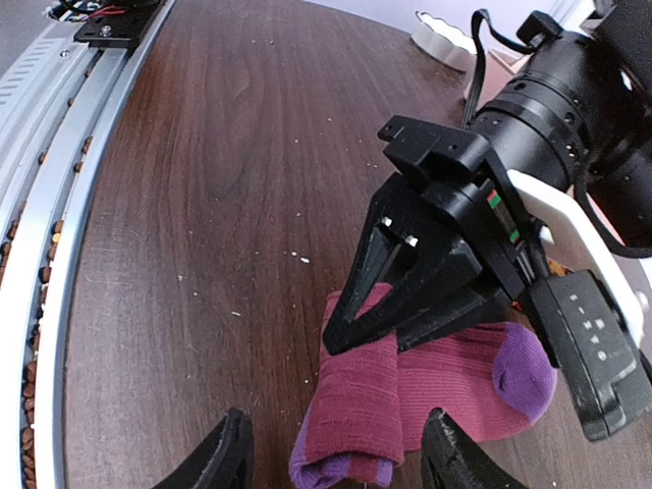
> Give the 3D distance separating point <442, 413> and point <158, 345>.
12.4 centimeters
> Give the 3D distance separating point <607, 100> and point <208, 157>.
23.4 centimeters
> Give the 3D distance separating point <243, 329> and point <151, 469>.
8.1 centimeters
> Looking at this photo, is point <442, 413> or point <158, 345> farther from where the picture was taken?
point <158, 345>
